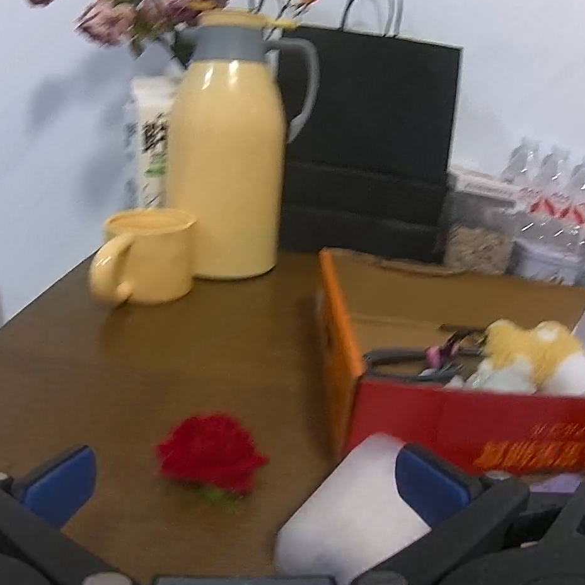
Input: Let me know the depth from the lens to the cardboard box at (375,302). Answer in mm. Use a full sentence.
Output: From the lens, the cardboard box at (375,302) is about 454 mm away.
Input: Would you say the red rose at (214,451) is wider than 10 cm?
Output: No
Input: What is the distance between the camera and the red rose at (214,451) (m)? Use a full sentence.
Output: From the viewpoint of this photo, the red rose at (214,451) is 0.245 m away.
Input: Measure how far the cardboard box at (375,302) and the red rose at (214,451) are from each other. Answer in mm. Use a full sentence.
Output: The cardboard box at (375,302) and the red rose at (214,451) sit about 271 mm from each other.
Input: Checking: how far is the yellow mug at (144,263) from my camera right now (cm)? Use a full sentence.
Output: The yellow mug at (144,263) has a depth from the camera of 45.2 cm.
